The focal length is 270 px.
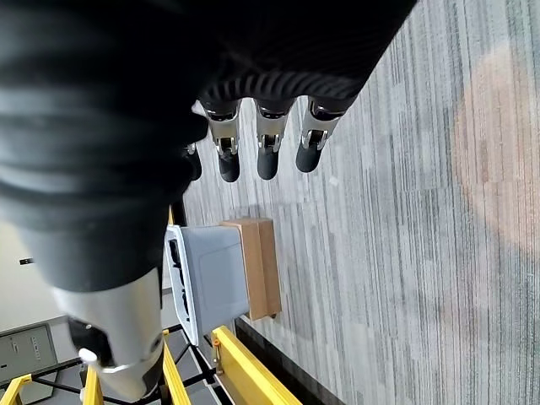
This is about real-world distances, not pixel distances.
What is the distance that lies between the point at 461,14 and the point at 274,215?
2.309 ft

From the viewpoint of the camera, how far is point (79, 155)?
50mm

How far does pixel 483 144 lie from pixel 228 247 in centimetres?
75.3

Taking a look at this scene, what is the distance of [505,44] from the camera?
39.6 centimetres

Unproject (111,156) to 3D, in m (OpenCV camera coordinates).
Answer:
(-0.028, -0.011, 0.052)

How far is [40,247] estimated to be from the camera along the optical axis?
0.057m

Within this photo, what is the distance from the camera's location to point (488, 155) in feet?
1.452

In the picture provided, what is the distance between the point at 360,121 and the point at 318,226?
31.9 centimetres

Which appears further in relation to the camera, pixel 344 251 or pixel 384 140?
pixel 344 251

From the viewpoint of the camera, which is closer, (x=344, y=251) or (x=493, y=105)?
(x=493, y=105)

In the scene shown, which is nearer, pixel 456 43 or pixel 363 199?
pixel 456 43

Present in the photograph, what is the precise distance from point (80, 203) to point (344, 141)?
27.17 inches

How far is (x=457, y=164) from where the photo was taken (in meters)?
0.482

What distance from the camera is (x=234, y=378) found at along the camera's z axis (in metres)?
1.117

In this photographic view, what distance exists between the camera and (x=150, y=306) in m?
0.076

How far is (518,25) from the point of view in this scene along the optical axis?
378 mm

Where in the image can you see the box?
(207, 283)

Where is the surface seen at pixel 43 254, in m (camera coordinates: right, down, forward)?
(-0.046, 0.008, 0.058)
